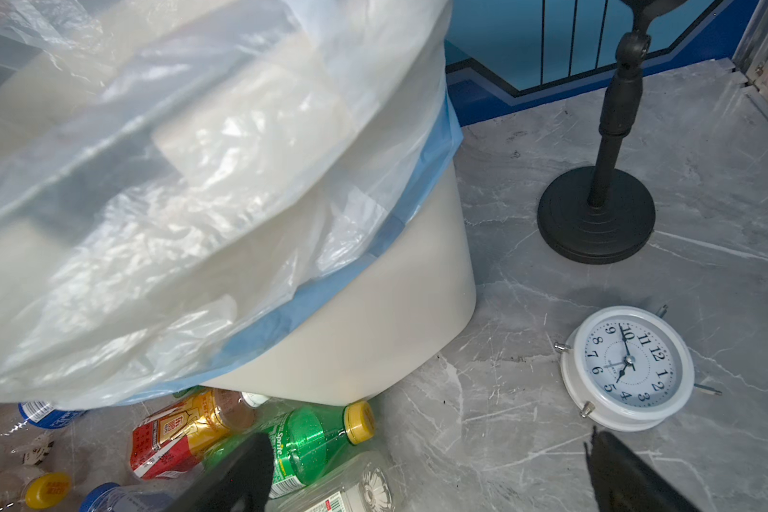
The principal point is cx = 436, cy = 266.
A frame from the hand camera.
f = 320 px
Estimate the white alarm clock's position minus the fingertip point, component-wise along the camera axes x right, y down, z forward, in m.
Answer:
0.153, 0.020, 0.154
